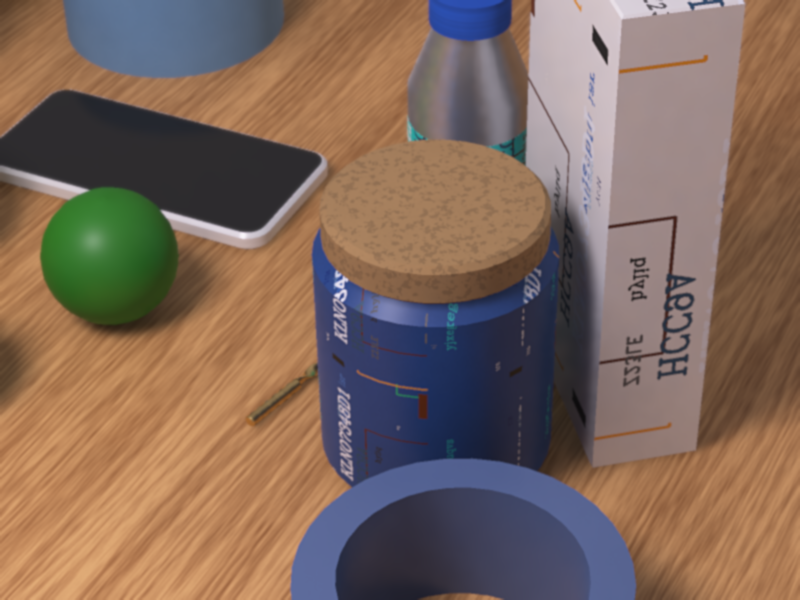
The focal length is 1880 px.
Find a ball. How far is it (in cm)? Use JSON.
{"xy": [109, 256], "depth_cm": 69.7}
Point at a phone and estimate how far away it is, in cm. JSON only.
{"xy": [162, 165], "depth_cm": 80.5}
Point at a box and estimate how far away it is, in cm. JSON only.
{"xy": [633, 206], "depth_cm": 59.6}
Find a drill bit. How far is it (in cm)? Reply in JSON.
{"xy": [281, 396], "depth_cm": 69.1}
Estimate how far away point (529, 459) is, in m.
0.645
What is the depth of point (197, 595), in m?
0.619
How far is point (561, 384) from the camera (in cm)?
69.0
